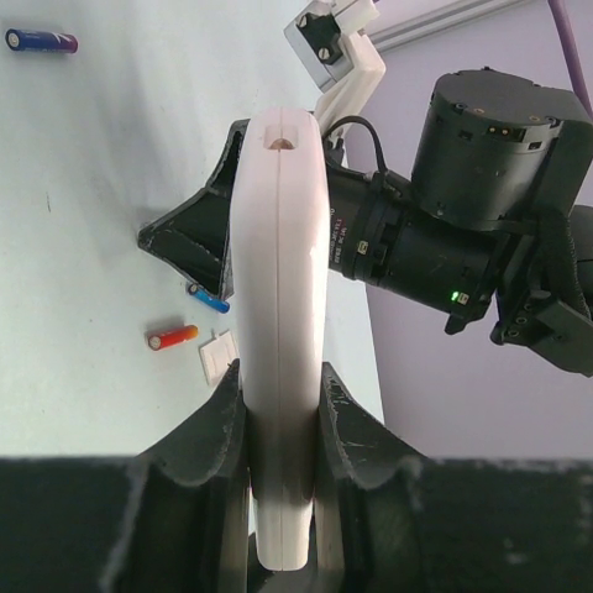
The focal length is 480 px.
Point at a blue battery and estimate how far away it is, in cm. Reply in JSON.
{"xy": [21, 40], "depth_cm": 25.1}
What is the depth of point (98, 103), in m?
0.305
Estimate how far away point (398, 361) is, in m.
0.866
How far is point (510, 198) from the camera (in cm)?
21.8
